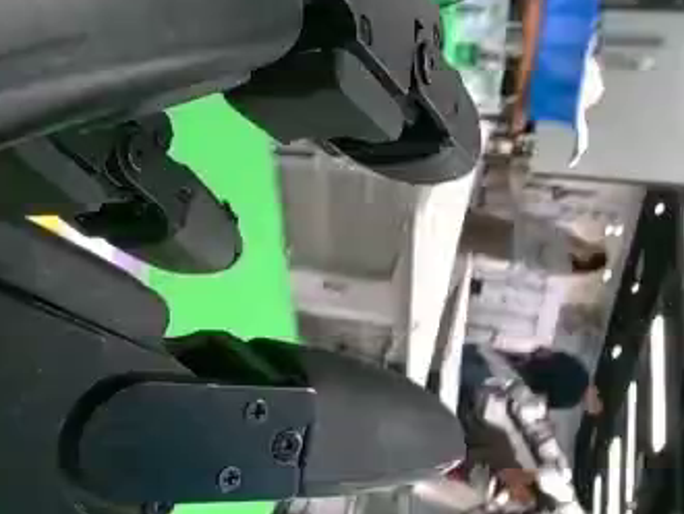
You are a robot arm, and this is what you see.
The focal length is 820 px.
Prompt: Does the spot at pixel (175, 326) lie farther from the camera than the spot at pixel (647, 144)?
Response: no

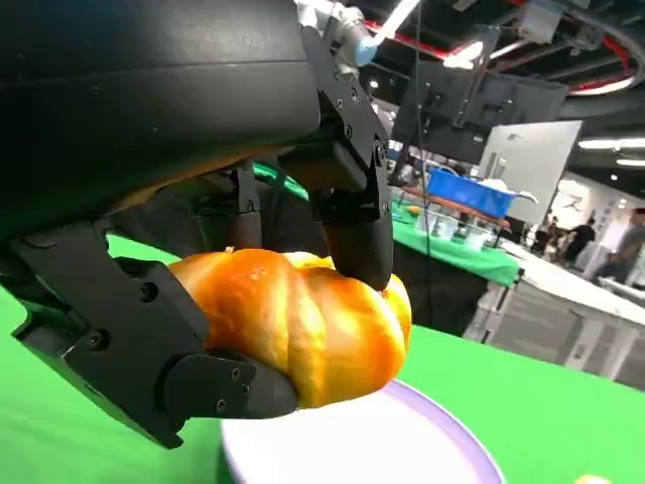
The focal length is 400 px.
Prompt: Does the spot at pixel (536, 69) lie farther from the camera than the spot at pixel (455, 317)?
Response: yes

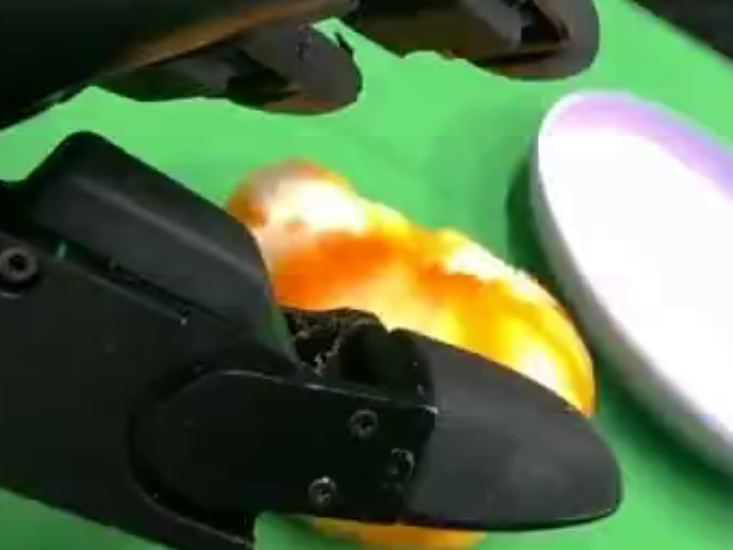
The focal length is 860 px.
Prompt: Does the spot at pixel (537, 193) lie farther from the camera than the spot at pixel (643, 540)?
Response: yes

